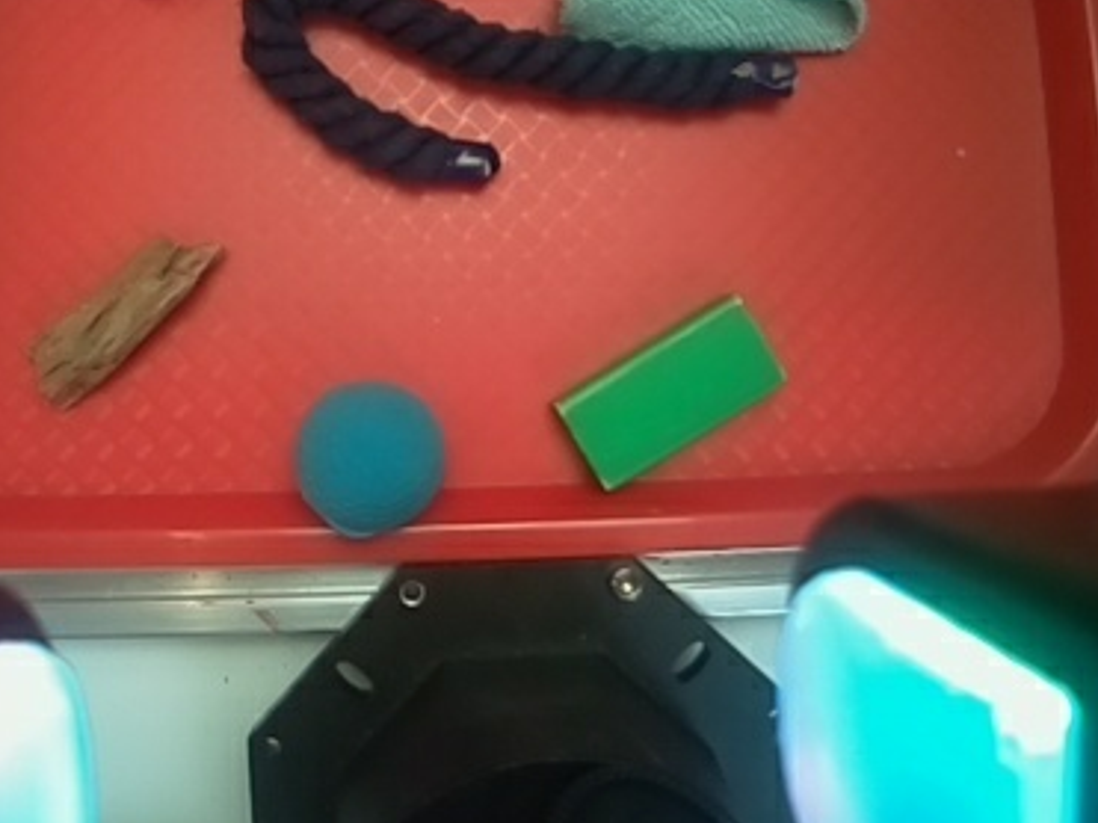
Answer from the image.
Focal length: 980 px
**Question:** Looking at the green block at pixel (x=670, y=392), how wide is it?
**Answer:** about 3.1 cm

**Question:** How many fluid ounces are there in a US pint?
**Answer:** 16 fluid ounces

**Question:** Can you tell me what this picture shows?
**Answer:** A robot's gripper is next to a red tray holding a dark twisted rope, a teal cloth, a piece of wood, a blue ball and a green block.

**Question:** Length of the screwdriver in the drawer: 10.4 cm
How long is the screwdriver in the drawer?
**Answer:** 10.4 cm

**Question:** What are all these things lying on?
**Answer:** A red tray

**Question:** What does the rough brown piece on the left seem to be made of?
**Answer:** Wood

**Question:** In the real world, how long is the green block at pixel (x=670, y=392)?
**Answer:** about 6.3 cm

